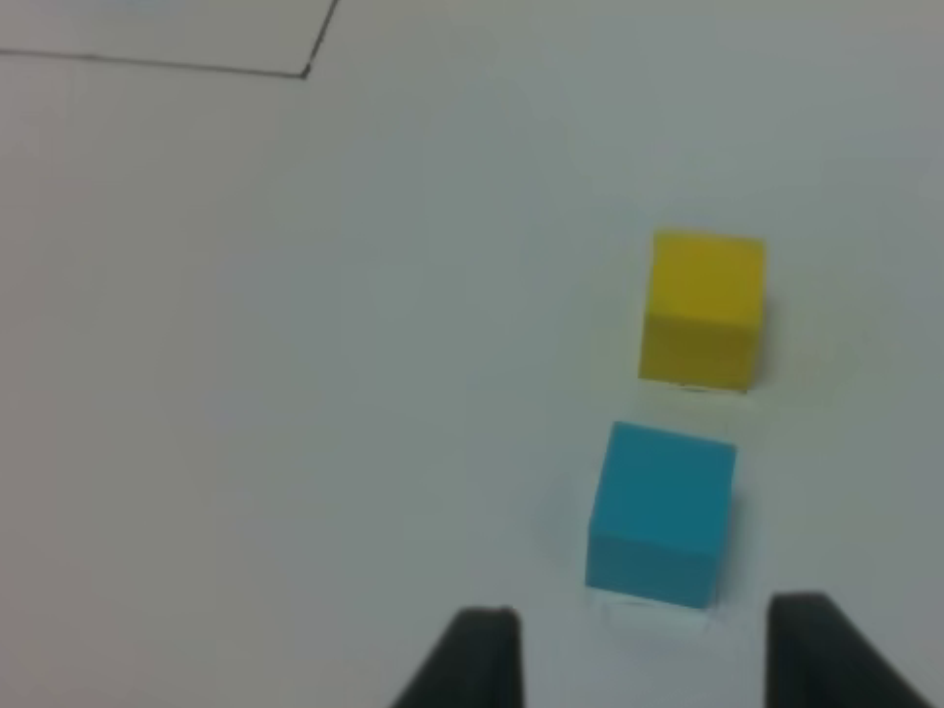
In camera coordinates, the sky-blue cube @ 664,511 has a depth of 37 cm.
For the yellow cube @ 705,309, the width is 4 cm.
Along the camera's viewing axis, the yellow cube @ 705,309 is 41 cm out.
